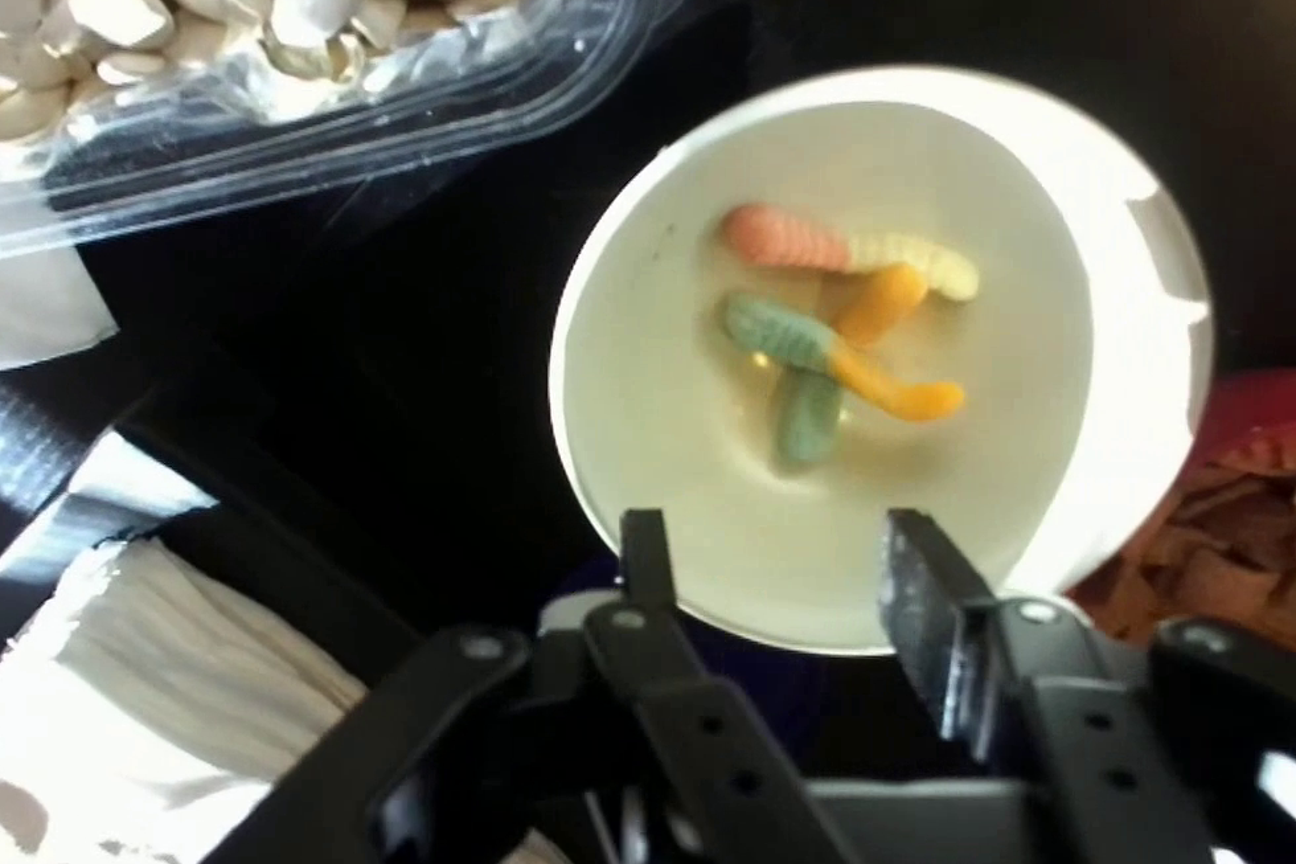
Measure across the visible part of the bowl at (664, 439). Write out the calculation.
Real span ≈ 11.0 cm
Opposite edges: (564, 465), (1193, 244)
Span in the image = sqrt((1193 - 564)^2 + (465 - 244)^2) = 667 px
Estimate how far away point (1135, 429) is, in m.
0.178
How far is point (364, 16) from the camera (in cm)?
16.1
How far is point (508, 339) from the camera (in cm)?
24.6
